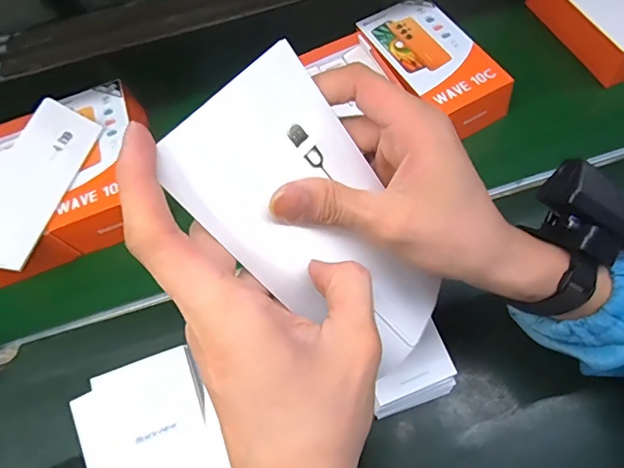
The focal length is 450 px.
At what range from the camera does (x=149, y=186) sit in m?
0.183

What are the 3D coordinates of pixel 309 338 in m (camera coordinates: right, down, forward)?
(0.000, 0.042, 0.183)

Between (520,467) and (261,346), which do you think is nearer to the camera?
(261,346)

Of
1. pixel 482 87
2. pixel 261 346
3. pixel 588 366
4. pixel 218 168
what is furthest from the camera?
pixel 482 87

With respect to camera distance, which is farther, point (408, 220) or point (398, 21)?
point (398, 21)

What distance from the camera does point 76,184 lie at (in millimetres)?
525

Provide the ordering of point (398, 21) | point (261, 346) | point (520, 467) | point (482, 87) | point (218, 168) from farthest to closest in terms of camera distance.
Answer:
1. point (398, 21)
2. point (482, 87)
3. point (520, 467)
4. point (218, 168)
5. point (261, 346)

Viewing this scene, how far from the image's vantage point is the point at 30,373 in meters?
0.483

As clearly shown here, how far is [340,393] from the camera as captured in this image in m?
0.172

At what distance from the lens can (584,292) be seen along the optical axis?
0.816ft

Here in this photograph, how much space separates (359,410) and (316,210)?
0.299ft

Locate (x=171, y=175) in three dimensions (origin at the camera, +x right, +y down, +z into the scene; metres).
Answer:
(-0.056, -0.024, 0.201)

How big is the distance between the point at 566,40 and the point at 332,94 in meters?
0.479

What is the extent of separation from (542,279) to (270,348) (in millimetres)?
158

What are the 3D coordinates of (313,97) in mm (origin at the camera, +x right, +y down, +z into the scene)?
(2, -65, 220)

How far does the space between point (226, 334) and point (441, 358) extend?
23.5 cm

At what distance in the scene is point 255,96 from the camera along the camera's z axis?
20.8 cm

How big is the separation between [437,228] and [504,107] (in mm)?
356

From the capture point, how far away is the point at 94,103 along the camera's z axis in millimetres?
577

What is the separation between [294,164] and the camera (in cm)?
22.3

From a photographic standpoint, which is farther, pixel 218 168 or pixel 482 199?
pixel 482 199

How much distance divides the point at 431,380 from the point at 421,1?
0.459 meters

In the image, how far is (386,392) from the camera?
34.4 centimetres
